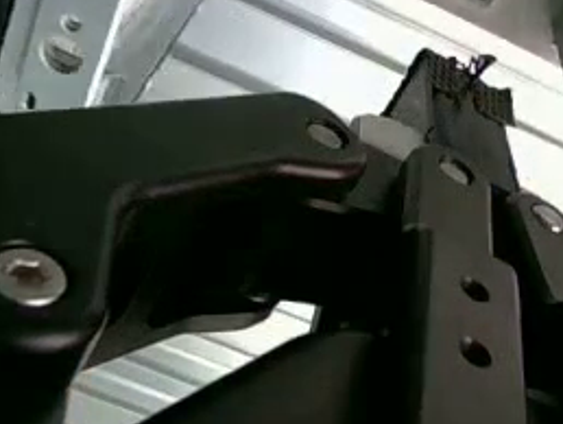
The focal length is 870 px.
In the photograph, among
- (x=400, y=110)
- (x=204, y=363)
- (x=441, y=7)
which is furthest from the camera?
(x=204, y=363)

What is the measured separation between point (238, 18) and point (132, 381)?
9.67 inches

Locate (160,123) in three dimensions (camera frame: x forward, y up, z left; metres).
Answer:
(0.102, 0.010, 0.014)

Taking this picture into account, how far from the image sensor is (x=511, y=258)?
0.387 feet

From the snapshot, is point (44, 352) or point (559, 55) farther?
point (559, 55)

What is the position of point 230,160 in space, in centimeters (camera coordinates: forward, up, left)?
(10.0, 0.6, 0.6)

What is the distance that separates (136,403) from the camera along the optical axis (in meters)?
0.541

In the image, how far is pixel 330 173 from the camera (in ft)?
0.355

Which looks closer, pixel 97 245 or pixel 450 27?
pixel 97 245

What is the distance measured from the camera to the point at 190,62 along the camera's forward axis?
0.398 meters

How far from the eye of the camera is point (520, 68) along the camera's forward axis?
37.1 centimetres

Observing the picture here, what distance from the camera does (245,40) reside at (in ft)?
1.270

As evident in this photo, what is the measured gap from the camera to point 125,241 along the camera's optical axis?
0.301 feet

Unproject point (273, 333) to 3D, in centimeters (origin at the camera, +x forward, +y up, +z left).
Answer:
(48.8, -6.7, 0.3)

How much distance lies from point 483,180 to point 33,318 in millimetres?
70

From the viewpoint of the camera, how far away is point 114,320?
0.321 feet

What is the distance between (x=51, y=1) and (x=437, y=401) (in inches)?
6.05

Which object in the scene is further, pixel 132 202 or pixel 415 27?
pixel 415 27

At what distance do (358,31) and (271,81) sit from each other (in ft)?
0.157

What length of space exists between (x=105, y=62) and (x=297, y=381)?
0.144m

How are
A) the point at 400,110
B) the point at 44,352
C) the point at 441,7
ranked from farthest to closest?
the point at 441,7, the point at 400,110, the point at 44,352

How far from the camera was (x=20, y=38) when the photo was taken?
20.8 centimetres
